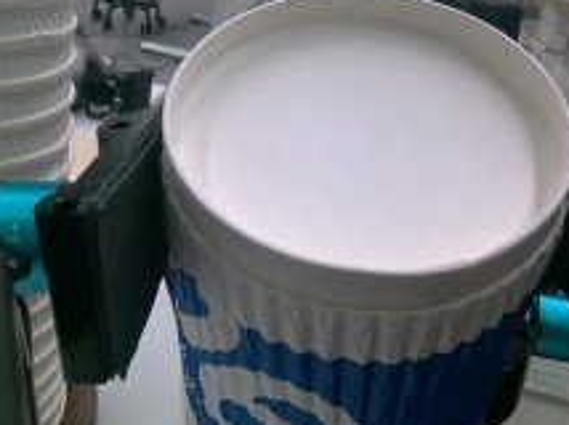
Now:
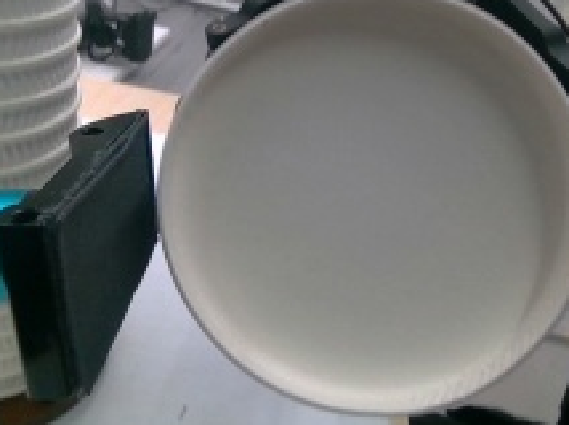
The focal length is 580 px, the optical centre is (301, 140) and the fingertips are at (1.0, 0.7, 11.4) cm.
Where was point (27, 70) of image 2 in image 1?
[19, 131]
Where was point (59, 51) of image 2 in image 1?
[52, 112]
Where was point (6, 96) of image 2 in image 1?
out of view
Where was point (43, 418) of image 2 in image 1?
out of view
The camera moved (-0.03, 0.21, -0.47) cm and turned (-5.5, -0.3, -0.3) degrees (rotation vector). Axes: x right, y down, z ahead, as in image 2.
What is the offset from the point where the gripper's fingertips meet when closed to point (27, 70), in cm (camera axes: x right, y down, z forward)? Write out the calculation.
Same point in image 1: (19, 131)
Lens distortion: small
Corrected for the turn = (19, 131) rotated by (5.5, 0.3, 0.3) degrees = (21, 74)
Shift in x = 21 - 27 = -6 px, too small to triangulate
Estimated depth: about 20.7 cm
Right of the camera = (x - centre x) * depth / focal length = (27 - 301) * 20.7 / 580 = -9.8 cm
Down from the camera = (y - centre y) * depth / focal length = (70 - 140) * 20.7 / 580 = -2.5 cm
Offset = (right, down, depth) - fingertips = (-9.8, -2.5, 20.7) - (1.0, 0.7, 11.4) = (-10.8, -3.2, 9.3) cm
If I closed now, would that point be between the fingertips? no
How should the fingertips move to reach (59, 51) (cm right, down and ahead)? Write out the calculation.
Same point in image 1: (52, 112)
Lens distortion: small
Corrected for the turn = (52, 112) rotated by (5.5, 0.3, 0.3) degrees = (54, 55)
Shift in x = 54 - 59 = -5 px, too small to triangulate
Estimated depth: about 21.4 cm
Right of the camera = (x - centre x) * depth / focal length = (59 - 301) * 21.4 / 580 = -8.9 cm
Down from the camera = (y - centre y) * depth / focal length = (51 - 140) * 21.4 / 580 = -3.3 cm
Offset = (right, down, depth) - fingertips = (-8.9, -3.3, 21.4) - (1.0, 0.7, 11.4) = (-9.9, -4.0, 10.0) cm
If I closed now, would that point be between the fingertips? no
